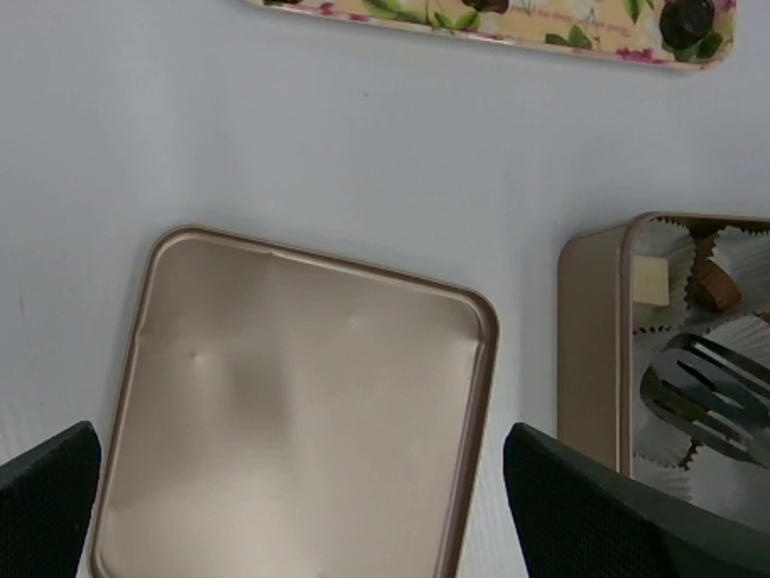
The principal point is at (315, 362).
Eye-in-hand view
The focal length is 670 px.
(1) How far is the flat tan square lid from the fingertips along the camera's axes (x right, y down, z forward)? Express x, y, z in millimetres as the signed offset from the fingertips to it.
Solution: (-13, -28, 190)
